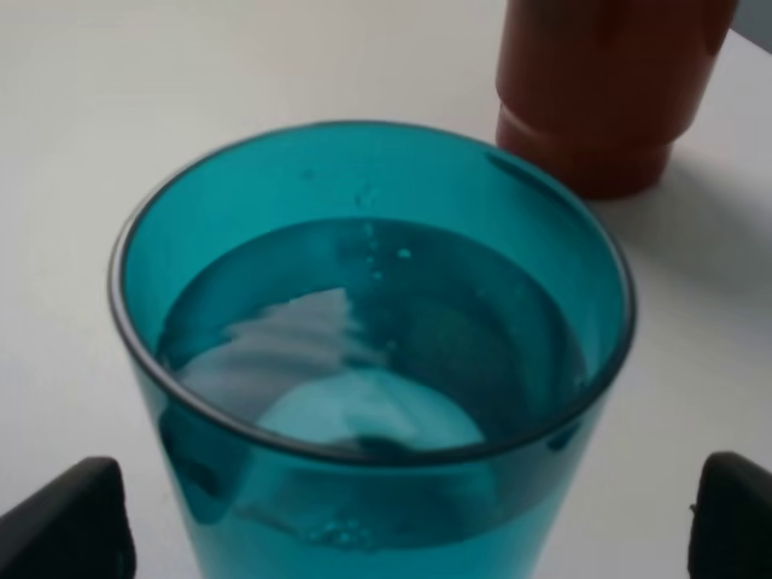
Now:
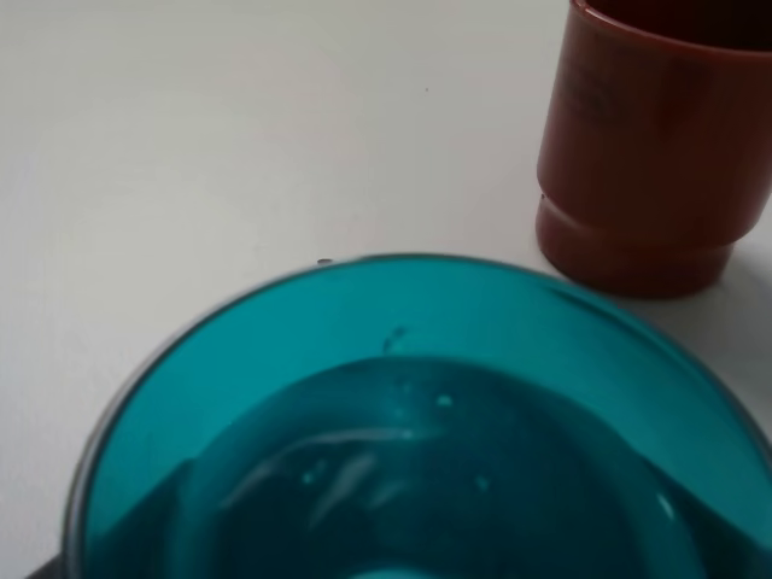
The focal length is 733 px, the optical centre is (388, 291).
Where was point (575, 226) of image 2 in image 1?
[530, 132]
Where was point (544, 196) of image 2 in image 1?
[502, 104]
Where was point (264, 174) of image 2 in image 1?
[243, 92]
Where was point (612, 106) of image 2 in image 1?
[559, 16]
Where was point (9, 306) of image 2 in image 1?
[14, 209]
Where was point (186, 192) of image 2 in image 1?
[170, 108]
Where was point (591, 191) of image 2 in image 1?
[543, 97]
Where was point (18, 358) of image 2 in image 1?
[27, 252]
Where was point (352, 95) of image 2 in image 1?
[325, 19]
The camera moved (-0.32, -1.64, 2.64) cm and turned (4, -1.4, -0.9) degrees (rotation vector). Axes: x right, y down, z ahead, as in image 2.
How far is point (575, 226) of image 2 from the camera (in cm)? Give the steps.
Match in image 1: (530, 132)
Lens distortion: small
Corrected for the turn = (530, 132) rotated by (-4, 1.4, 0.9) degrees = (549, 187)
Parallax in y = 187 - 226 = -39 px
Pixels from centre = 187 - 291 = -104 px
Depth = (focal length · move down - pixels from centre · move ahead) / parallax = (733 · (-1.64) - (-104) · 2.64) / (-39) = (-1202.12 - (-274.56)) / (-39) = -927.56 / (-39) = 23.8 cm
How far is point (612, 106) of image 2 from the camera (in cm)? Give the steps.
Match in image 1: (559, 16)
Lens distortion: small
Corrected for the turn = (559, 16) rotated by (-4, 1.4, 0.9) degrees = (578, 74)
Parallax in x = 578 - 612 = -34 px
Pixels from centre = 578 - 388 = 190 px
Depth = (focal length · move right - pixels from centre · move ahead) / parallax = (733 · (-0.32) - 190 · 2.64) / (-34) = (-234.56 - 501.6) / (-34) = -736.16 / (-34) = 21.7 cm
